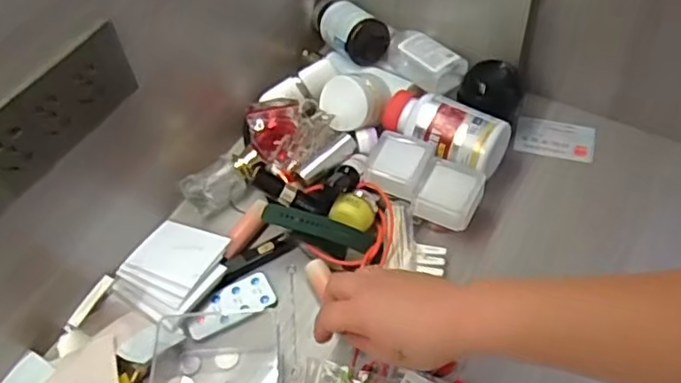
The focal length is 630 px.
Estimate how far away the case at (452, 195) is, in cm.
62.2
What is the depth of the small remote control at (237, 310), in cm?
60.0
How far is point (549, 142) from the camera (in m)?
0.702
